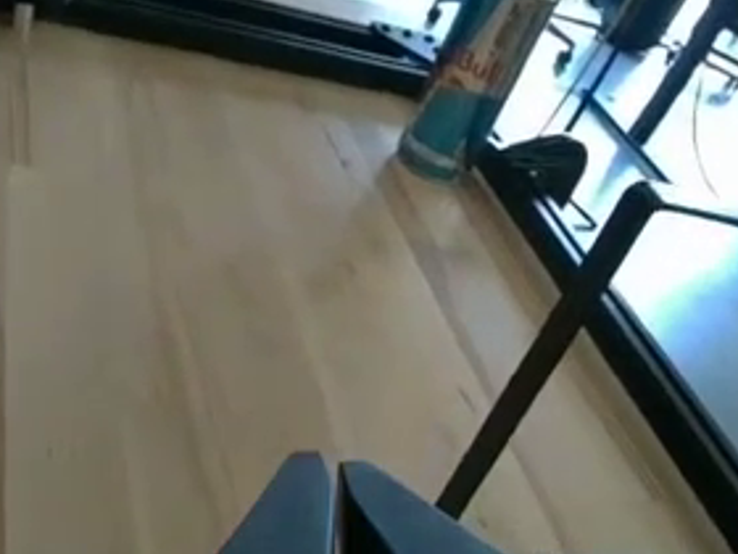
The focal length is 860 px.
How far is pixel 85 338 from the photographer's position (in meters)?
0.344

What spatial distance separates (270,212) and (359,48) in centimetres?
26.7

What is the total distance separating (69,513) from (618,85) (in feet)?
12.365

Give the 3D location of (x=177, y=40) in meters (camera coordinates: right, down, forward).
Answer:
(-0.132, -0.161, 0.588)

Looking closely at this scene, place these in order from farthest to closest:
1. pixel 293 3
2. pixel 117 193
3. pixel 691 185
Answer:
pixel 691 185 → pixel 293 3 → pixel 117 193

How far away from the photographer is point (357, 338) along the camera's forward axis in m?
0.416

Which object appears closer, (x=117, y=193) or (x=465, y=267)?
(x=117, y=193)

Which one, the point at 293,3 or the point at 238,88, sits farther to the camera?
the point at 293,3

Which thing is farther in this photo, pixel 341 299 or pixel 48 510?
pixel 341 299

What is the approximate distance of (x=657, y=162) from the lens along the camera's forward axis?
10.986 ft

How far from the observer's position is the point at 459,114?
0.556 m

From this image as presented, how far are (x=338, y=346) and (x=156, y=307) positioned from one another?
0.088 meters

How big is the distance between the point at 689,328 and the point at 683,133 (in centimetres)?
144.0

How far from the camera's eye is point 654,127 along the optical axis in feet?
11.442

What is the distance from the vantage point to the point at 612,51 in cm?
365.8

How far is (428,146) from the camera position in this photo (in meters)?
0.568

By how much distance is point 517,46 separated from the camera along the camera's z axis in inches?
21.09

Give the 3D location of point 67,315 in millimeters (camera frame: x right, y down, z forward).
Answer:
(-128, 16, 349)

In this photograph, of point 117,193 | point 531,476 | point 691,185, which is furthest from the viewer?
point 691,185

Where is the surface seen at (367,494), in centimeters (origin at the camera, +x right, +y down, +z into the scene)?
(0.0, 2.3, 9.0)

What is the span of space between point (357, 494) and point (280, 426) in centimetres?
26.6

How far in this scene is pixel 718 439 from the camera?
435 millimetres

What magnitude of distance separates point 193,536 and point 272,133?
1.030ft
